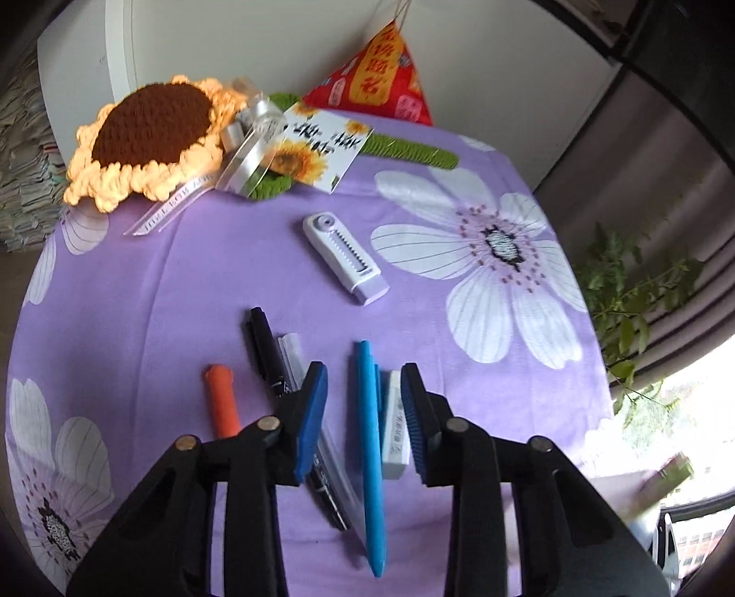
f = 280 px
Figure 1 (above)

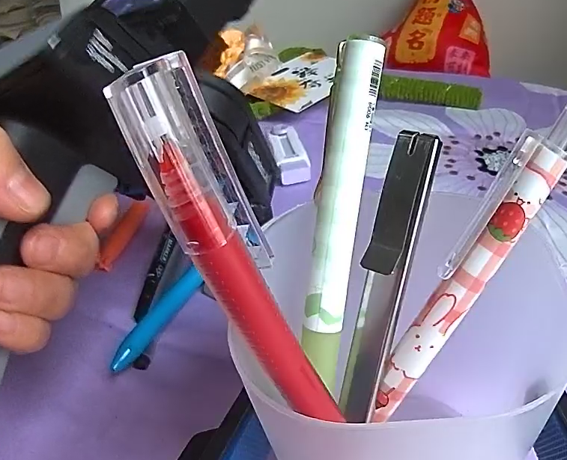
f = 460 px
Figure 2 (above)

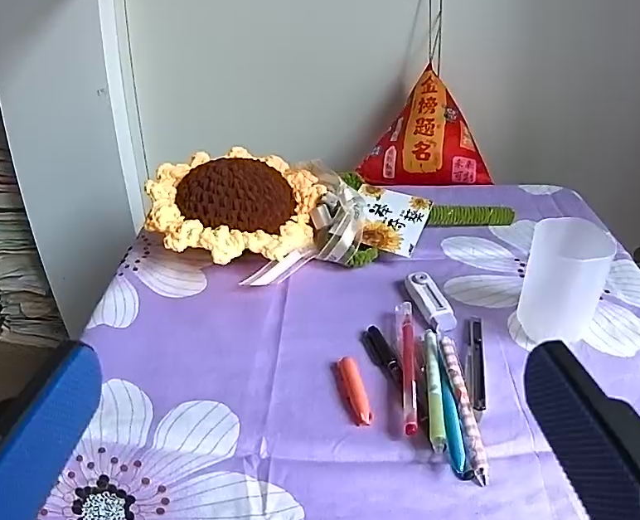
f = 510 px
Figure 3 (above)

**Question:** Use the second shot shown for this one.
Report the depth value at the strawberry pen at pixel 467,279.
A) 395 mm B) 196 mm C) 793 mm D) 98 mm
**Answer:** D) 98 mm

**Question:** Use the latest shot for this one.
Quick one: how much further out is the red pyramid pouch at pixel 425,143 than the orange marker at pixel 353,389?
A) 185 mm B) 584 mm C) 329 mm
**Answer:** C) 329 mm

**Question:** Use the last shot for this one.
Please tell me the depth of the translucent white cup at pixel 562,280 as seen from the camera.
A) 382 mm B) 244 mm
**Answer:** A) 382 mm

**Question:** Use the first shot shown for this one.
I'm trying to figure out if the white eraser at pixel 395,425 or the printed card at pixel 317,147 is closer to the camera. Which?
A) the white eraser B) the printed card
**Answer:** A) the white eraser

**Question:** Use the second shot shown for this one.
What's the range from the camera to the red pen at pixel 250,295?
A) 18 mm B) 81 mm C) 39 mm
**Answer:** B) 81 mm

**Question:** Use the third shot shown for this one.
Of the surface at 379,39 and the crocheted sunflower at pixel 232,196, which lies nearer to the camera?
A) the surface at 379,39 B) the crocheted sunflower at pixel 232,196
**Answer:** B) the crocheted sunflower at pixel 232,196

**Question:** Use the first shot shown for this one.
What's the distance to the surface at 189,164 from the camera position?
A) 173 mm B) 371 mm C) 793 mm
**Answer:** A) 173 mm

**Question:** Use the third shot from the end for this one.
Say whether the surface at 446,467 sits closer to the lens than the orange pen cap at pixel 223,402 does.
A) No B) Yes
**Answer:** B) Yes

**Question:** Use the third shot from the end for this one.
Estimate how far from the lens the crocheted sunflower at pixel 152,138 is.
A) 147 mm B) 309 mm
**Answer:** A) 147 mm

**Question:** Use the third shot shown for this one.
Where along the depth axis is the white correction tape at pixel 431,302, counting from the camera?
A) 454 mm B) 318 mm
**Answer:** A) 454 mm

